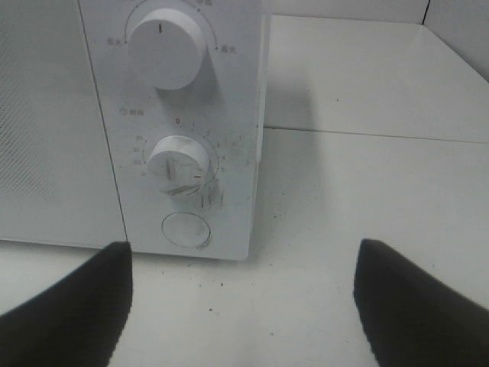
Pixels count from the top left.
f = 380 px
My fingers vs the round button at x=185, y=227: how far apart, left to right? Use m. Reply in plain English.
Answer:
The left/right gap between the gripper fingers and the round button at x=185, y=227 measures 0.040 meters left.
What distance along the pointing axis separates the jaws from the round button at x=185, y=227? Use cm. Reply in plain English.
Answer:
In the pointing direction, the distance still to close between the jaws and the round button at x=185, y=227 is 14.6 centimeters.
